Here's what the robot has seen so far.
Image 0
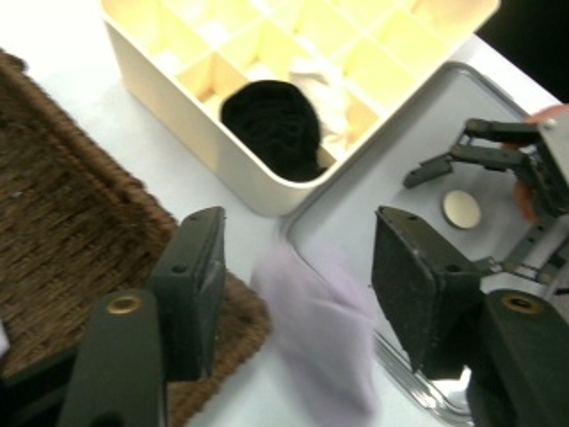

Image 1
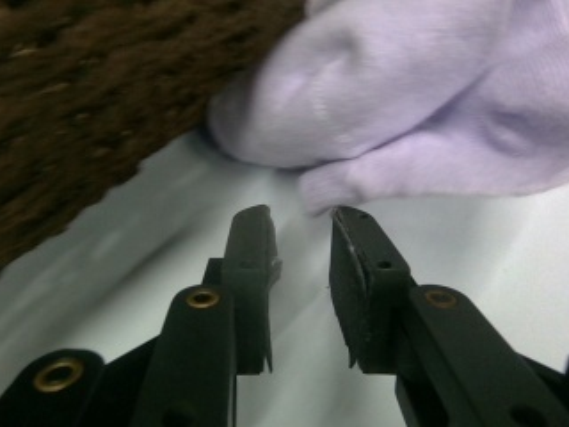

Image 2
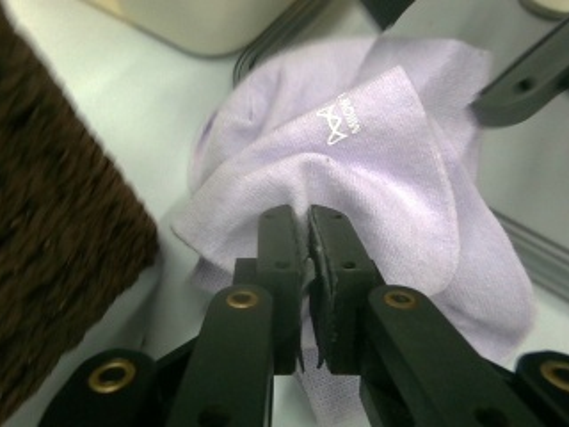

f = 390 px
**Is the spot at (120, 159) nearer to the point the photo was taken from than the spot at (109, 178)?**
no

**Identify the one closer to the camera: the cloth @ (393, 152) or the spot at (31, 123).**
the spot at (31, 123)

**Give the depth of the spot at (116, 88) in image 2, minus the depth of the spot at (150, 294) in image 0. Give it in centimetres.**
9.5 cm

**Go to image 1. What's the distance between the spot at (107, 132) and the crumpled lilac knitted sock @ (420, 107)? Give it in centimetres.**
8.1 cm

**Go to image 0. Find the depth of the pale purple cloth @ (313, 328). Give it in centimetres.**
27.8 cm

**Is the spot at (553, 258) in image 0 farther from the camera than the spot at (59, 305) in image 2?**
yes

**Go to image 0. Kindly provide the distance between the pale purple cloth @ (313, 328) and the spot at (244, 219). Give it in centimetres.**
9.4 cm

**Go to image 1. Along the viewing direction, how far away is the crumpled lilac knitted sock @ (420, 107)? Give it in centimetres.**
9.7 cm

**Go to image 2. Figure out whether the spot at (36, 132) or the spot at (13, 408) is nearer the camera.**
the spot at (36, 132)

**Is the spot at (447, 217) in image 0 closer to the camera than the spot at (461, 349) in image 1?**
no

